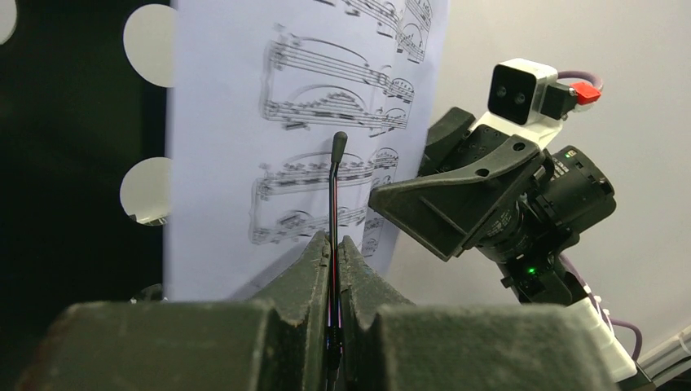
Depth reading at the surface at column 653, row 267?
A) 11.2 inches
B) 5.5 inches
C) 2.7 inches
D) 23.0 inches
D
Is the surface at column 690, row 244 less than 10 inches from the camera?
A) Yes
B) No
B
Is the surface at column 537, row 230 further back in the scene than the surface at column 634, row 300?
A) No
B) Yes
A
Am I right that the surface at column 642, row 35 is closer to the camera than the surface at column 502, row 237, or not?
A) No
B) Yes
A
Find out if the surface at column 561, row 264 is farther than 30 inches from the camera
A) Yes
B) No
B
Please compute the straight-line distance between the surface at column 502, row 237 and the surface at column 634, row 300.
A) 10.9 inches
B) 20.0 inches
B
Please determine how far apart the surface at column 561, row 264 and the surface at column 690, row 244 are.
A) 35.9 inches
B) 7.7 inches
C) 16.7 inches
C
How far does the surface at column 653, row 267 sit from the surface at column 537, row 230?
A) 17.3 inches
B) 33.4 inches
A
